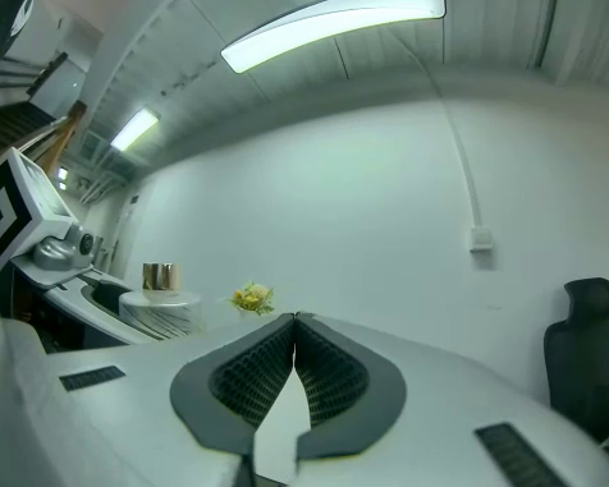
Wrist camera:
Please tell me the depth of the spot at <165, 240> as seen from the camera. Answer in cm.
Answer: ~146 cm
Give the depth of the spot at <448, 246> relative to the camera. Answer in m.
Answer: ~0.69 m
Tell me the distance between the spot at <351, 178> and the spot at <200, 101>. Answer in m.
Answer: ~1.67 m
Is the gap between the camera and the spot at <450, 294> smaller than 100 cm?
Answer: yes
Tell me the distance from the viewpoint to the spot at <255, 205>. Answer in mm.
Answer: ~1151 mm
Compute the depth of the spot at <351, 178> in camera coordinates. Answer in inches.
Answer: ~37 in
